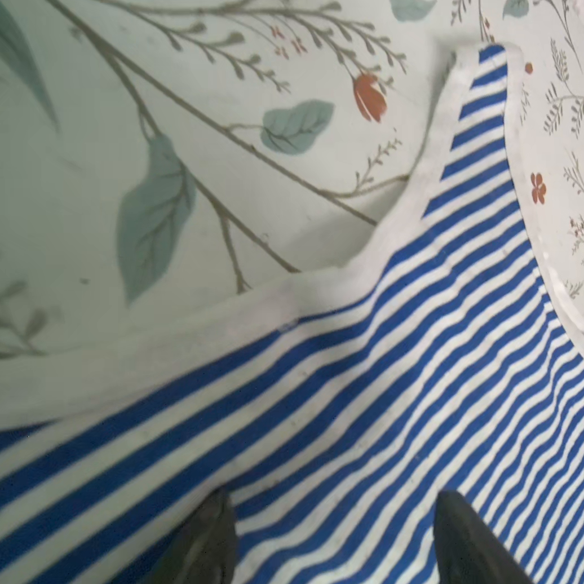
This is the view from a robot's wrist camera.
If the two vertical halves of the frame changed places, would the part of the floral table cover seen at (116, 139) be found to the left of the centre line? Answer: No
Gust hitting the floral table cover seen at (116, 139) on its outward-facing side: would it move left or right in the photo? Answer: Right
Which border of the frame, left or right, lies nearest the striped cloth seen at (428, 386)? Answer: Right
